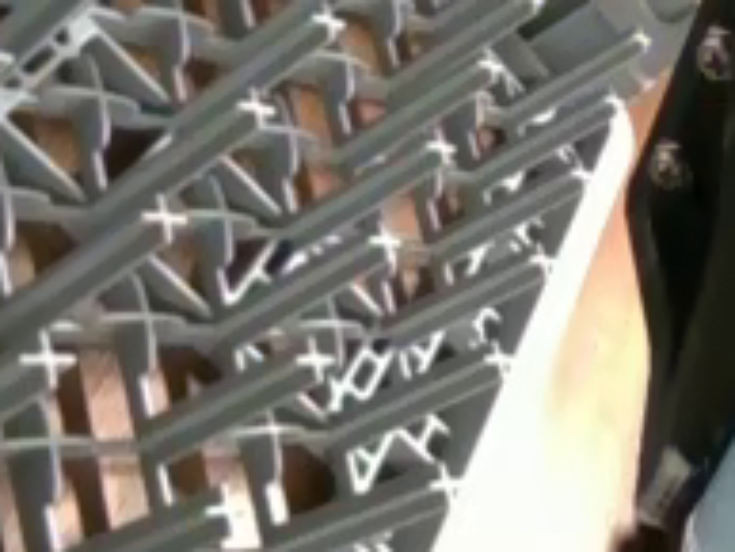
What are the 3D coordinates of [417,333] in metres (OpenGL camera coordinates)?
(0.020, -0.022, -0.478)

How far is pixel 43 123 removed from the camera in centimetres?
42.7

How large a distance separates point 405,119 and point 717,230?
1.166ft

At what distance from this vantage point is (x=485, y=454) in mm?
473

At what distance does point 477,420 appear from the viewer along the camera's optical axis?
0.482m

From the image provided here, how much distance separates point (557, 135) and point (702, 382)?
0.436 meters

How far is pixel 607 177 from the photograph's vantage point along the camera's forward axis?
602 millimetres

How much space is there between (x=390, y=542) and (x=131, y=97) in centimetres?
17.7

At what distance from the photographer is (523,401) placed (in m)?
0.500

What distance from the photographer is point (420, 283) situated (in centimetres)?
53.2

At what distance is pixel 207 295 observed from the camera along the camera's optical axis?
0.438m

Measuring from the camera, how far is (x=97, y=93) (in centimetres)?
42.7

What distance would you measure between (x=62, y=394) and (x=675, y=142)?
0.281m

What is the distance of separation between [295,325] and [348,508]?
0.066m

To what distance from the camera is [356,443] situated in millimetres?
451

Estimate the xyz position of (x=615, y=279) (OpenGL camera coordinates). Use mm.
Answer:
(125, -2, -620)

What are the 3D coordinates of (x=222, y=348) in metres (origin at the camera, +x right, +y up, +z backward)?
(-0.046, -0.025, -0.434)
